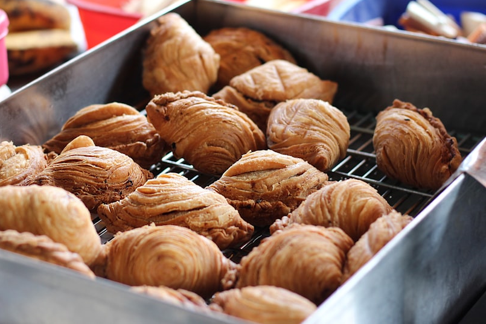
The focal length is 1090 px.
camera to the golden brown pastry at x=177, y=210 distance pls
(in cm) Just the number. 75.0
Please tell me whether pixel x=171, y=239 or pixel x=439, y=55 is farther from the camera. pixel x=439, y=55
From the camera, how far is pixel x=209, y=173? (in cm) Just the number. 83.8
Distance of pixel x=95, y=120 from camera < 35 cm? Reply YES or NO. NO
How far from the golden brown pastry at x=177, y=210 is pixel x=209, y=173? (in cm) Just the number. 9.4
